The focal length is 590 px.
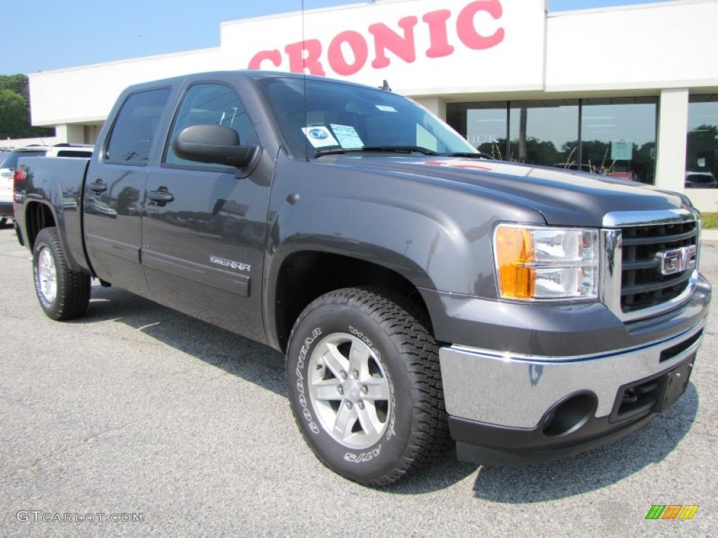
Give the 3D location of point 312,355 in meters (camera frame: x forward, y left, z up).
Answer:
(2.64, 0.21, -0.39)

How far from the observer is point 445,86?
15125 mm

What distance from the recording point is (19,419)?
3205 mm

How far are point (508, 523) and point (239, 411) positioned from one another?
1.64 meters

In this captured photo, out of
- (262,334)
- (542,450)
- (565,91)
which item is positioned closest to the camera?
(542,450)

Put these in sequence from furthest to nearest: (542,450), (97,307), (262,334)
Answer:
1. (97,307)
2. (262,334)
3. (542,450)

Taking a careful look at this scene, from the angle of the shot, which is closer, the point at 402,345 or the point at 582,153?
the point at 402,345

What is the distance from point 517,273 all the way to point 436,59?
1421 centimetres

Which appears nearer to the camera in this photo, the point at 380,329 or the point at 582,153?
the point at 380,329

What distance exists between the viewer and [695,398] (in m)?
3.48

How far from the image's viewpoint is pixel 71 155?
11758 millimetres

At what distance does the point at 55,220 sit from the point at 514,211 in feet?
13.5

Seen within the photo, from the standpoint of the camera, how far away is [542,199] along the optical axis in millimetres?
2164

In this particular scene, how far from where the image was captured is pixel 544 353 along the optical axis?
199 cm

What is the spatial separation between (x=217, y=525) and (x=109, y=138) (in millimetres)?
3195

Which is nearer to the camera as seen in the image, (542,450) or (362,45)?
(542,450)

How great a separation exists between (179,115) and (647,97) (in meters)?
14.3

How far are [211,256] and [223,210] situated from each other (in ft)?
0.88

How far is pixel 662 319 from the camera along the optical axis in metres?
2.33

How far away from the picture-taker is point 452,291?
6.96 ft

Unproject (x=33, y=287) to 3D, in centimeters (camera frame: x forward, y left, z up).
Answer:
(685, 378, -22)

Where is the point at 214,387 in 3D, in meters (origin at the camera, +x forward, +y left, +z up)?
(3.69, 0.91, -0.74)

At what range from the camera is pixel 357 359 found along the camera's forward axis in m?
2.49
